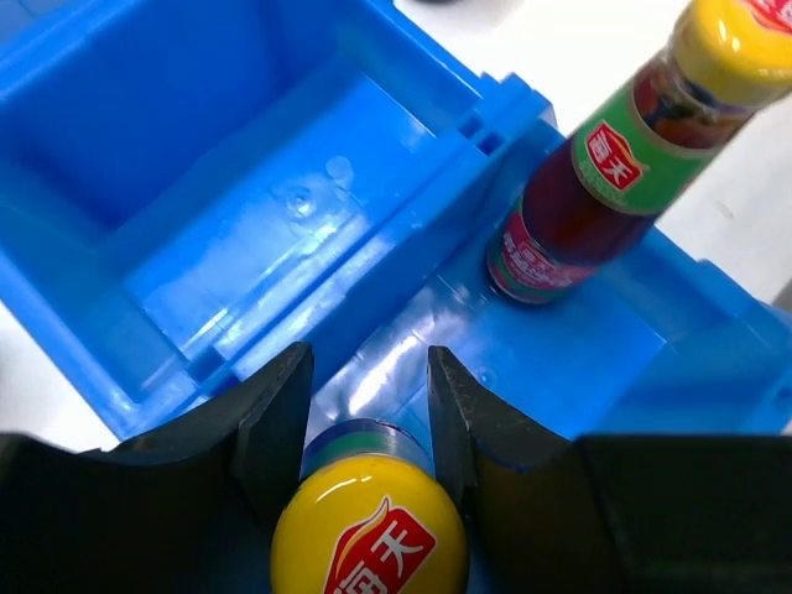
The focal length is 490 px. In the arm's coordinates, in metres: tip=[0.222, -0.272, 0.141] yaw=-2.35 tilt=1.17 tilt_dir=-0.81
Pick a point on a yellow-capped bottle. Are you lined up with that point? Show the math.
Yellow-capped bottle: at (369, 525)
Going straight down, the gripper lands at: (364, 396)
Error right in the picture ≈ -0.001 m
Error up in the picture ≈ -0.039 m
Picture right, in the arm's axes = (cos(yaw), sin(yaw)) = (cos(-2.35), sin(-2.35)) = (-0.703, -0.711)
Picture up, in the arm's axes = (-sin(yaw), cos(yaw)) = (0.711, -0.703)
Move = error right × picture right + error up × picture up = -0.001 × (-0.703, -0.711) + (-0.039) × (0.711, -0.703) = (-0.027, 0.028) m
New position = tip + move = (0.222, -0.272) + (-0.027, 0.028) = (0.195, -0.244) m
Length of the move = √((-0.027)² + 0.028²) = 0.039 m
Lined up (within 0.02 m)? 0.039 ≥ 0.02, so no
